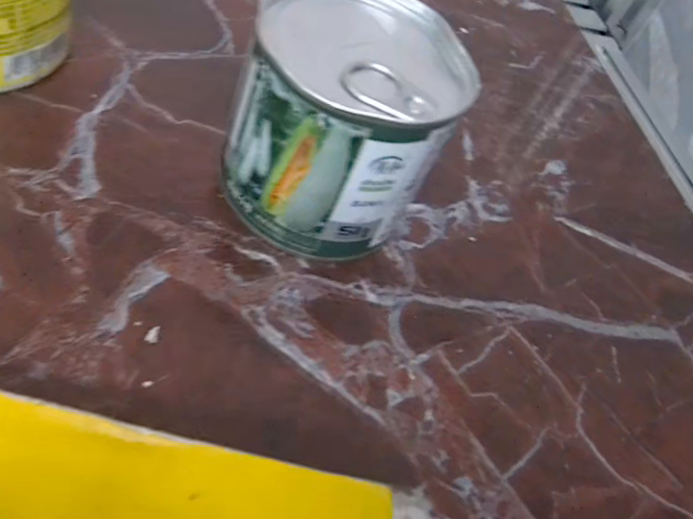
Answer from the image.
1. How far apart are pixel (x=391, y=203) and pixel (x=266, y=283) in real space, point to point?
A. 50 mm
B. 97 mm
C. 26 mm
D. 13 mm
A.
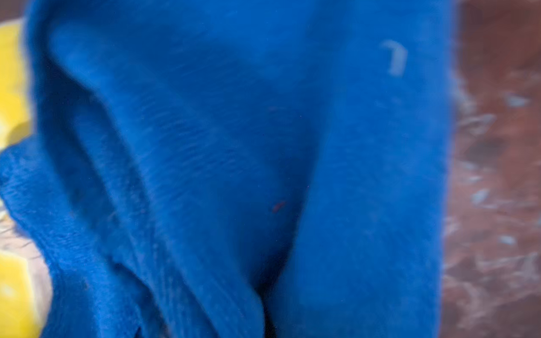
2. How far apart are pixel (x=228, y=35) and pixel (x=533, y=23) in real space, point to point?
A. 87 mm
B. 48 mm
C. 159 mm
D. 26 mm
A.
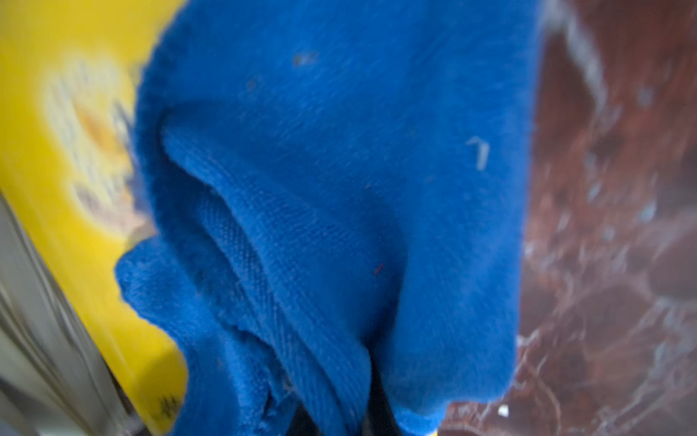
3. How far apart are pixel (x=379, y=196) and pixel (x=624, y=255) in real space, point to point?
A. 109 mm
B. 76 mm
A.
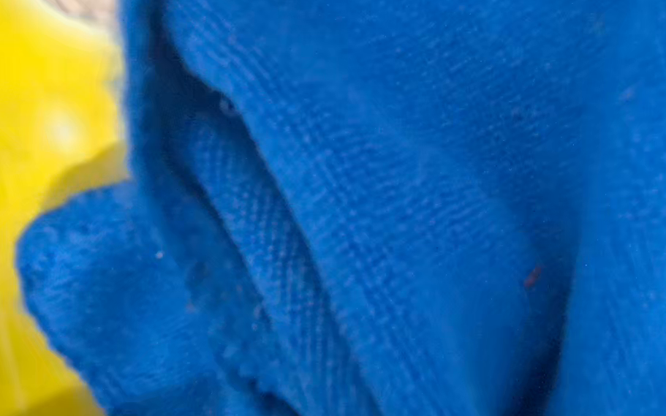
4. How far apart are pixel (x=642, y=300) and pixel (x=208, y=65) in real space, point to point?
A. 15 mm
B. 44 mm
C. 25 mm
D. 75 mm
D.
